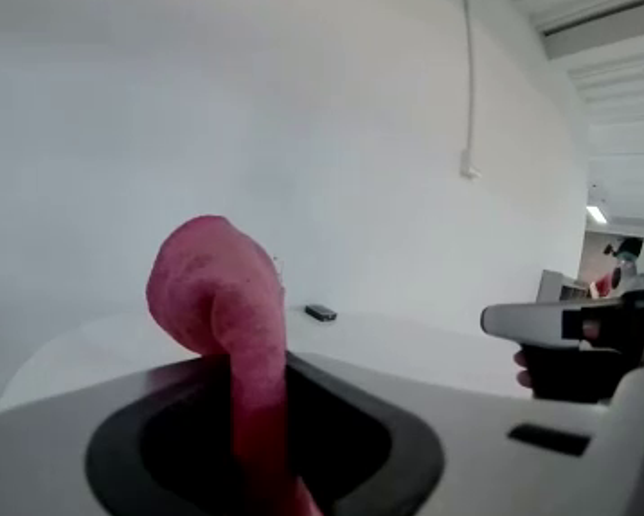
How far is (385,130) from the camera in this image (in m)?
0.751

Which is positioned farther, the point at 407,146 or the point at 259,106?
the point at 407,146

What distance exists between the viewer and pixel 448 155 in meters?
0.897

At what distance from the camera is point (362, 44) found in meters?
0.665

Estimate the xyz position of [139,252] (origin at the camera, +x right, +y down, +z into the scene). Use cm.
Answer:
(-39.4, -0.4, 50.4)

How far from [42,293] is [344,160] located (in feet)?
2.686

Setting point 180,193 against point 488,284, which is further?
point 488,284

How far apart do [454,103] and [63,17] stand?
1205 mm

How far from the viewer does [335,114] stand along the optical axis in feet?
2.182

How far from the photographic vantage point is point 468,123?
0.931 meters

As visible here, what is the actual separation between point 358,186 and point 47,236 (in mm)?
782

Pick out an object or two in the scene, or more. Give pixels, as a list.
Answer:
- pink cloth (234, 376)

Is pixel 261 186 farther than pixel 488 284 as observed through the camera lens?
No

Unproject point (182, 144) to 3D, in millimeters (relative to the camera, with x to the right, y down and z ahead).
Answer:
(-297, -248, 503)

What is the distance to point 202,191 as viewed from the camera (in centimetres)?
54.7

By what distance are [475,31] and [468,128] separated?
1.601ft

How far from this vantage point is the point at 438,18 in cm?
79.6

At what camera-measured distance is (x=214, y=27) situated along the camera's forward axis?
472mm
